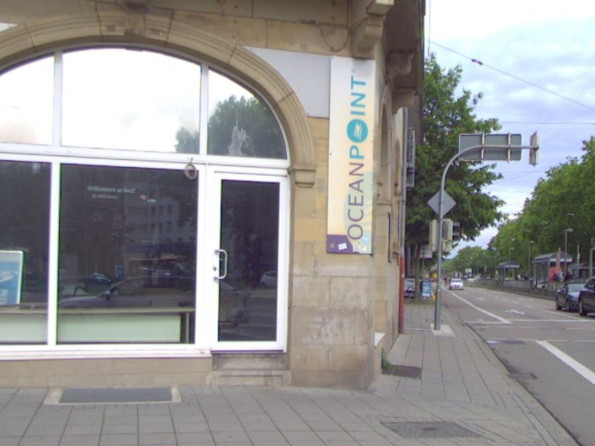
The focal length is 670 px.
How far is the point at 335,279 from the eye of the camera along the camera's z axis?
25.6 feet

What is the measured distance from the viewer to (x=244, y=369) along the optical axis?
25.1 feet

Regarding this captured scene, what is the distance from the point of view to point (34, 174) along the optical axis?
1240 centimetres

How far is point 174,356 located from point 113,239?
5.57 meters

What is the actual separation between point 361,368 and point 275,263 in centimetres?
156

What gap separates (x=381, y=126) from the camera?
8804 mm

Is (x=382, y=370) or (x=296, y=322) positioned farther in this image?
(x=382, y=370)

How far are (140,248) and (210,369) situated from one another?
5.31 meters

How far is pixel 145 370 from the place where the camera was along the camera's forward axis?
23.8ft

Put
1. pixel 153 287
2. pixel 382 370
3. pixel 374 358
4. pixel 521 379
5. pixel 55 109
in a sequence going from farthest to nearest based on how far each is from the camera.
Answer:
pixel 153 287 > pixel 521 379 > pixel 382 370 > pixel 374 358 > pixel 55 109

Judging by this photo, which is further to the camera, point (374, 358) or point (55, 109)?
point (374, 358)

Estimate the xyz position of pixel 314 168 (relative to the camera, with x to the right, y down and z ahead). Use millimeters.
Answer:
(187, -603, 7777)

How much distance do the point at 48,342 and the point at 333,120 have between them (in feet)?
13.1

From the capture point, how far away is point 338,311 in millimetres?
7815

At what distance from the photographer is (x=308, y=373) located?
302 inches

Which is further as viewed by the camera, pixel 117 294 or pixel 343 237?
pixel 117 294

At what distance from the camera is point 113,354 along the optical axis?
288 inches

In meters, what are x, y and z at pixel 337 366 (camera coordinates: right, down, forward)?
(0.47, 1.61, 7.77)

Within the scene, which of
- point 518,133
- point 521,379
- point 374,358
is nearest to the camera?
point 374,358

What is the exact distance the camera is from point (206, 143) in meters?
7.75

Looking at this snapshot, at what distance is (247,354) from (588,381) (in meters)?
5.83

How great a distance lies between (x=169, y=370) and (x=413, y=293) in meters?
35.8

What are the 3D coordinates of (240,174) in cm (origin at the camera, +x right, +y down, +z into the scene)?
(-66, -54, 791)
